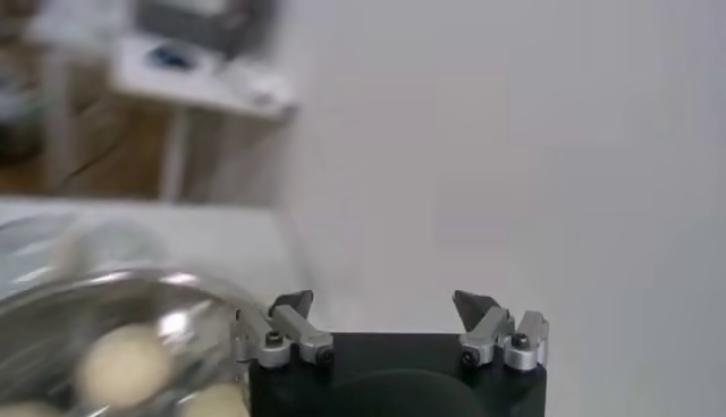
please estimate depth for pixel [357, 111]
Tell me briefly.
It's roughly 64.5 centimeters from the lens.

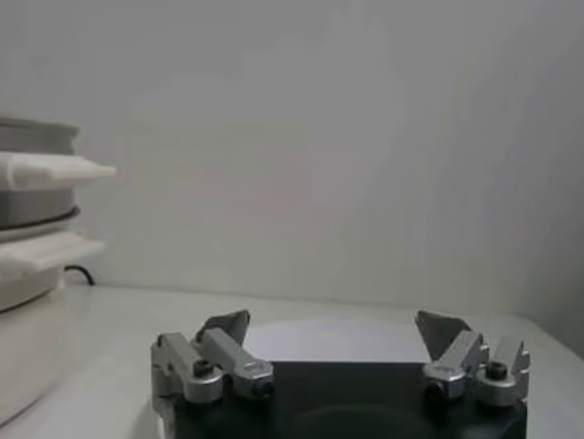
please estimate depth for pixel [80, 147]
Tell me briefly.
It's roughly 64.8 centimeters from the lens.

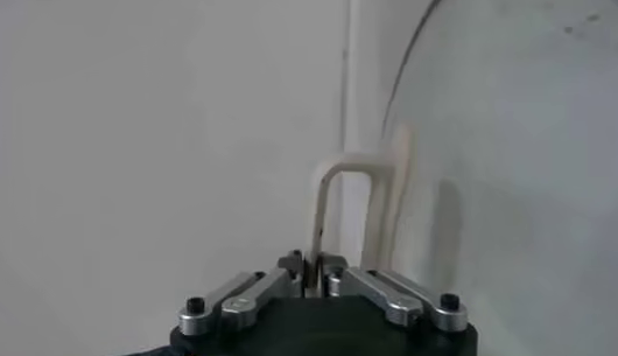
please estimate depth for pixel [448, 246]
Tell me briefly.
It's roughly 22.1 centimeters from the lens.

